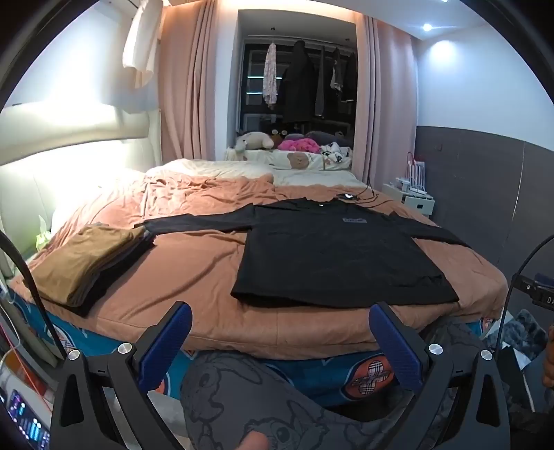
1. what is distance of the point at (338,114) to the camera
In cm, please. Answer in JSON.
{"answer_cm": 242.8}
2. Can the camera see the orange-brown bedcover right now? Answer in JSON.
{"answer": true}
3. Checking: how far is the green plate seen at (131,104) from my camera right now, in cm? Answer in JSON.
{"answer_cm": null}
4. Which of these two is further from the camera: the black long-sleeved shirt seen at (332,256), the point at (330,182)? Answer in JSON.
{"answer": "point at (330,182)"}
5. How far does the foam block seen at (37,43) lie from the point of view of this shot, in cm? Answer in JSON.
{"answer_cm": null}
